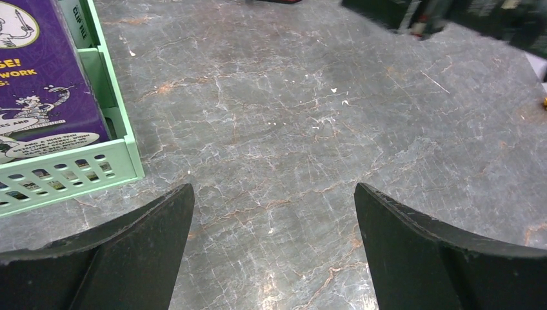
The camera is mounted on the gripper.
How far ahead, along the approach direction, is the purple book at (51, 122) from the gripper fingers (inches)?

1.5 in

how far left-right is the purple book at (51, 122) relative to the hand
(in inches)

Left 5.1 in

